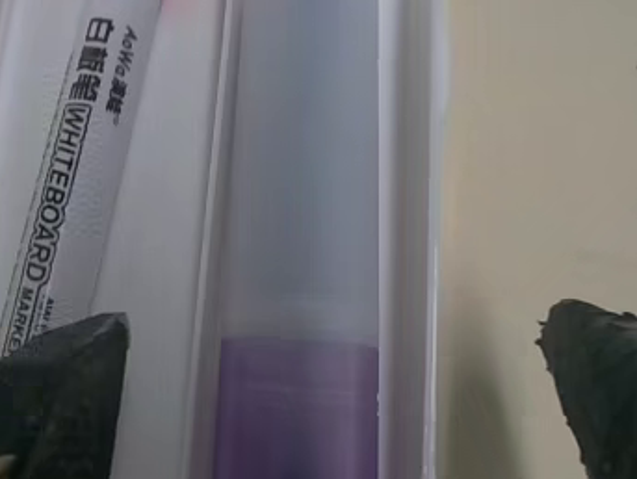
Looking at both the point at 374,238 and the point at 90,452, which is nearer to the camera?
the point at 90,452

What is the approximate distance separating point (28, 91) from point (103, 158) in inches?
0.88

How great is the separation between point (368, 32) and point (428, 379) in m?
0.065

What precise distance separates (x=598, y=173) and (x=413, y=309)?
0.045 meters

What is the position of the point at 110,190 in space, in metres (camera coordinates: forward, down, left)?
(0.130, -0.009, 0.037)

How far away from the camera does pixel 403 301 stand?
13.0 centimetres

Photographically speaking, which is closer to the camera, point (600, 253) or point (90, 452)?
point (90, 452)

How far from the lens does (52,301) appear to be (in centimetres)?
12.3

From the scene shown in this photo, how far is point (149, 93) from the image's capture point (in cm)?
13.9

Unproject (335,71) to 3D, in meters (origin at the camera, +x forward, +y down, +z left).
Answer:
(0.135, -0.031, -0.003)

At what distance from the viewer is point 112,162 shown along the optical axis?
0.131 metres

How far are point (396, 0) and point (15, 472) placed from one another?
116mm

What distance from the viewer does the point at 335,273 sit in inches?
4.75

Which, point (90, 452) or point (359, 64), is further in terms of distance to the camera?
point (359, 64)

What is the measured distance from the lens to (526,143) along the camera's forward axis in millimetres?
141

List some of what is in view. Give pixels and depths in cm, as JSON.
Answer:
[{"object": "purple marker", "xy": [296, 247], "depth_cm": 12.2}, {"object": "red marker", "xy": [82, 127], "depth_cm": 12.9}]

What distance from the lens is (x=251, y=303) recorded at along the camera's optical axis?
0.387 feet

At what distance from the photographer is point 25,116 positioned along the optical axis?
0.135m
